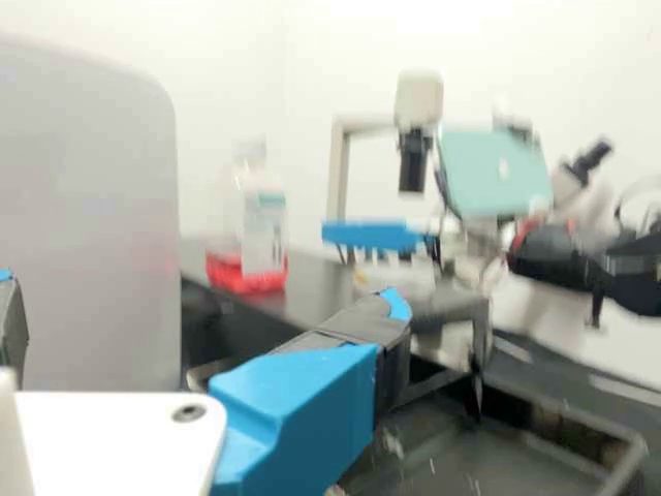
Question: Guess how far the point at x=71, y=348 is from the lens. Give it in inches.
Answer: 16.3 in or so.

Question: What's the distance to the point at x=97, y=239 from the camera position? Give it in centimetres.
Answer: Depth: 42.2 cm.

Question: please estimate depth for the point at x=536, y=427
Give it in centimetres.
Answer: About 50.0 cm.

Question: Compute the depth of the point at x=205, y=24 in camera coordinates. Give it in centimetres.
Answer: Roughly 107.9 cm.

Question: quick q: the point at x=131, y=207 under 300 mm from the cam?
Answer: no

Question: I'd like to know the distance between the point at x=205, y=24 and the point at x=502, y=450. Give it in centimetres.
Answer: ~104.9 cm

